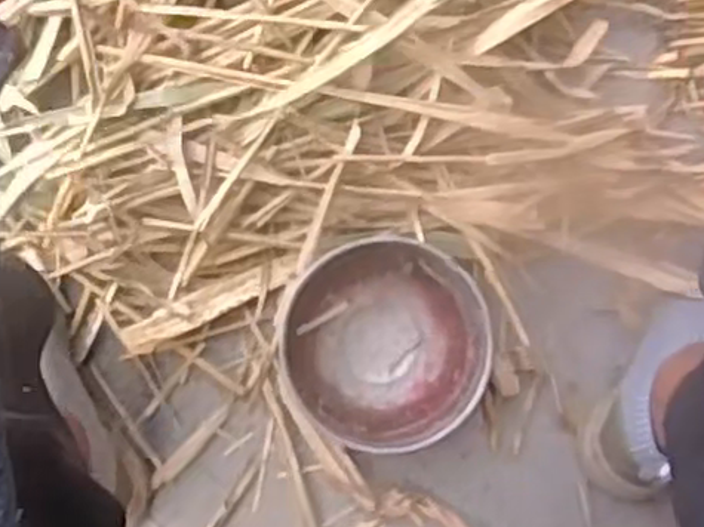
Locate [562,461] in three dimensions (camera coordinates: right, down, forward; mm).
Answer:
(176, 166, 836)

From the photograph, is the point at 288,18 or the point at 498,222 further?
the point at 498,222

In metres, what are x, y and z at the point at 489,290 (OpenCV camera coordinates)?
(0.113, 0.022, 0.817)

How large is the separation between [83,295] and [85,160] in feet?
0.422

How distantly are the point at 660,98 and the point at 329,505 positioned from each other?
1.458ft

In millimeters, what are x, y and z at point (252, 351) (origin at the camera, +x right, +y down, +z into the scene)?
(-83, 73, 825)

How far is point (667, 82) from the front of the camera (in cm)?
84.2

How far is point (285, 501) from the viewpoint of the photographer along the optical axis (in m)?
0.825

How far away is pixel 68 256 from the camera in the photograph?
80.0 centimetres

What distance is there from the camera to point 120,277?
79.3cm

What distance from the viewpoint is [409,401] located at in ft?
2.666

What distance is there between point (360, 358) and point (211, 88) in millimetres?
249

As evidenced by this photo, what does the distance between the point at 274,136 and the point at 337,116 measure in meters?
0.052

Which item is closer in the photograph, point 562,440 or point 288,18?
point 288,18

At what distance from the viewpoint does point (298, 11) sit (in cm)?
70.7

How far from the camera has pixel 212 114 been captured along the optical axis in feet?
2.499

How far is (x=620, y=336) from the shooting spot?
830 millimetres

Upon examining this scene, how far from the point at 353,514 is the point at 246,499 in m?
0.089

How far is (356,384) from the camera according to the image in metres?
0.809

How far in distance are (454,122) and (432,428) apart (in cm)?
24.2

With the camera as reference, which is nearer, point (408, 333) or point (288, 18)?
point (288, 18)
